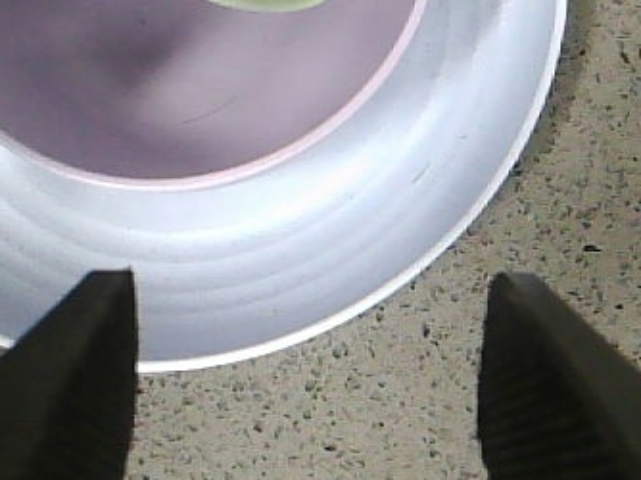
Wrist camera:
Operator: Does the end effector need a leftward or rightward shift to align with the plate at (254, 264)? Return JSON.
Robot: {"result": "left"}
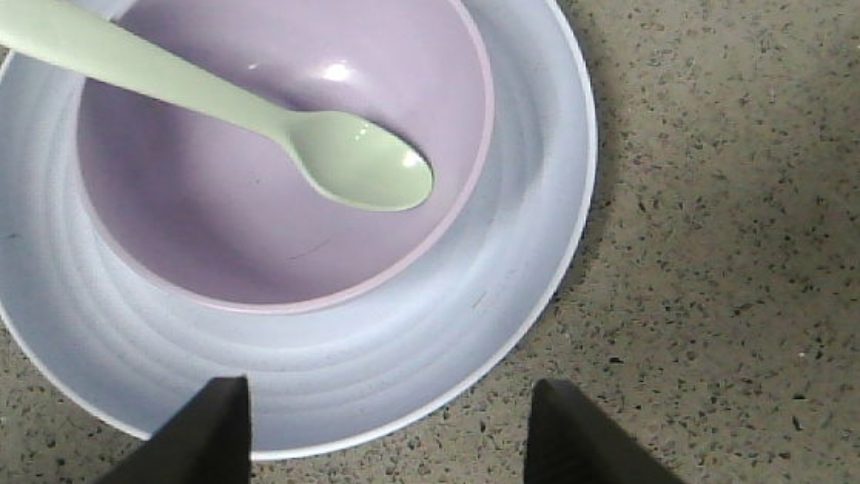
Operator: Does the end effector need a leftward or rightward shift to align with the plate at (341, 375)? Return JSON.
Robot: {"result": "left"}
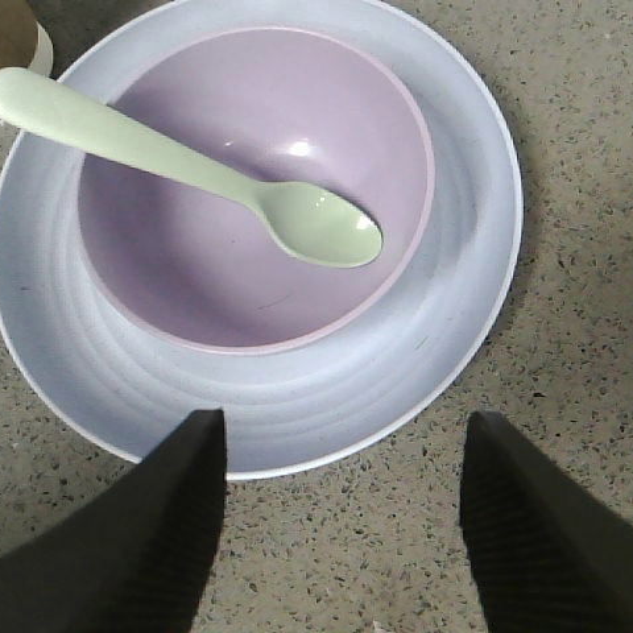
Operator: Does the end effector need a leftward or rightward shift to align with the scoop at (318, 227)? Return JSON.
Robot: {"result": "left"}
